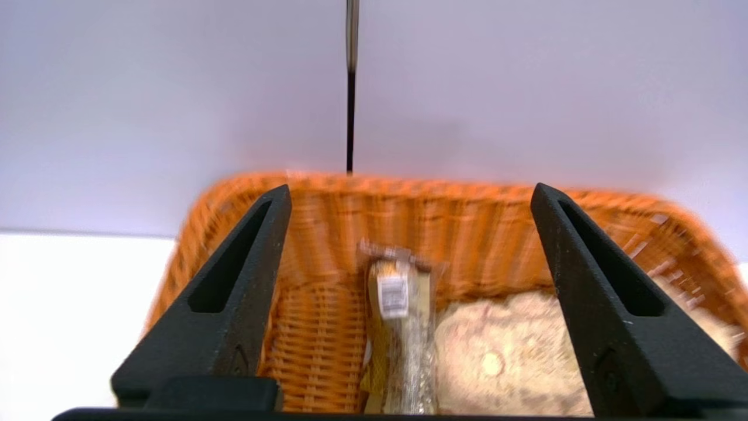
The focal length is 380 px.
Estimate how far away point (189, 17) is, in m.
0.150
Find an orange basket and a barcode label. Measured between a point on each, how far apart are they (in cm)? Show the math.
Orange basket: pixel (463, 223), depth ≈ 23.4 cm
Barcode label: pixel (393, 284), depth ≈ 22.0 cm
Gap in the image plane ≈ 5.6 cm
Depth gap = 23.4 − 22.0 = 1.4 cm
Total distance = √(gap in the image plane² + depth gap²) = √(5.6² + 1.4²) = 5.8 cm
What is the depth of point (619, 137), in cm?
20.1
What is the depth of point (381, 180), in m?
0.222
